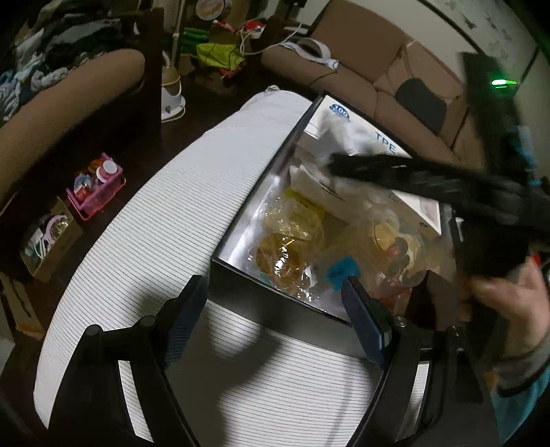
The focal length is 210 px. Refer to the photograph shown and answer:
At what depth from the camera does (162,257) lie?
205 mm

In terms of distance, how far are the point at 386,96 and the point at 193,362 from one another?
1.398 meters

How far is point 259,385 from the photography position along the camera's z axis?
169mm

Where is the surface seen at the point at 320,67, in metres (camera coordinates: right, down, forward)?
(0.219, -0.719, 0.776)

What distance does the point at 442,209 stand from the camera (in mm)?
276

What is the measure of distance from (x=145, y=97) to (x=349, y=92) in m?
0.844

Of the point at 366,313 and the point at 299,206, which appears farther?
the point at 299,206

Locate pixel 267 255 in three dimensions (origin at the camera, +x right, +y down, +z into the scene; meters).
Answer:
(-0.005, 0.029, 0.188)

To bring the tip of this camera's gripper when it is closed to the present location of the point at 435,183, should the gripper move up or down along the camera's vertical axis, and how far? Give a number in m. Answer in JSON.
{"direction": "up", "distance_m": 0.053}

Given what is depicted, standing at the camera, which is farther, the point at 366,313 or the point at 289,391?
the point at 289,391

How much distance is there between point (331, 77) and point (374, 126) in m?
0.692

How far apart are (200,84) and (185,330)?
1433 mm

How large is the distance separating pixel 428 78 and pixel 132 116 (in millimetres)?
1602

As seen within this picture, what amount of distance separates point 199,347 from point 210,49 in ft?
4.270

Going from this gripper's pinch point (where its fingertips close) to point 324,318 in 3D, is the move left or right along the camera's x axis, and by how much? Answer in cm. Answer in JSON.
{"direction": "right", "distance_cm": 3.2}

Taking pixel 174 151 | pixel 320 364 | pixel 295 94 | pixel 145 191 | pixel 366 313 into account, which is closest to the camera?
pixel 366 313

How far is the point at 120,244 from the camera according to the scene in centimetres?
19.4

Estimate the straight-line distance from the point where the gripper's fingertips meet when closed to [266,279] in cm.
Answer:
4.3

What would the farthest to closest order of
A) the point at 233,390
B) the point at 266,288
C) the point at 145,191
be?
the point at 145,191 → the point at 233,390 → the point at 266,288

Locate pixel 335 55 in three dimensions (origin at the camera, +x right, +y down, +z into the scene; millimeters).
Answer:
(406, -1091, 1028)

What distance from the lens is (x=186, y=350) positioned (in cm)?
16.6

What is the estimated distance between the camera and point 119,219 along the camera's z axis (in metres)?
0.206

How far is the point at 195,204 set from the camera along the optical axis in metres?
0.250

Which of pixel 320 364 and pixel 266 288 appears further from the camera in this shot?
pixel 320 364

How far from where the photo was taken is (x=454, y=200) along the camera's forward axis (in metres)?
0.072

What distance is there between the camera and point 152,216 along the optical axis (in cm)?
22.3

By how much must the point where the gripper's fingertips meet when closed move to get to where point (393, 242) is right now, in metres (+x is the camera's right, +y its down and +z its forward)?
(0.101, -0.018, 0.026)
